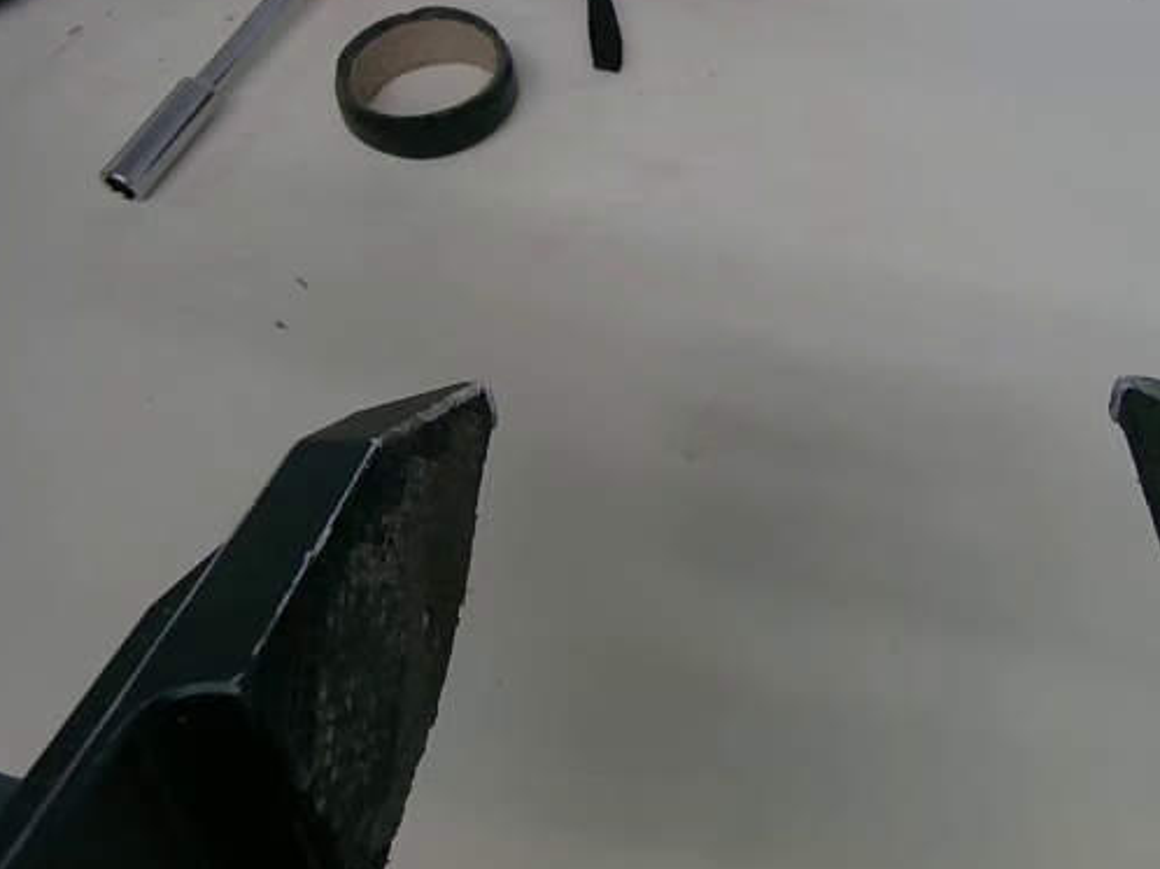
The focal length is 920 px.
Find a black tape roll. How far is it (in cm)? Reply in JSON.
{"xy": [434, 36], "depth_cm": 24.4}
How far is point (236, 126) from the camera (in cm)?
22.5
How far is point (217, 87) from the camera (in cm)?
23.0
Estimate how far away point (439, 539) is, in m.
0.084
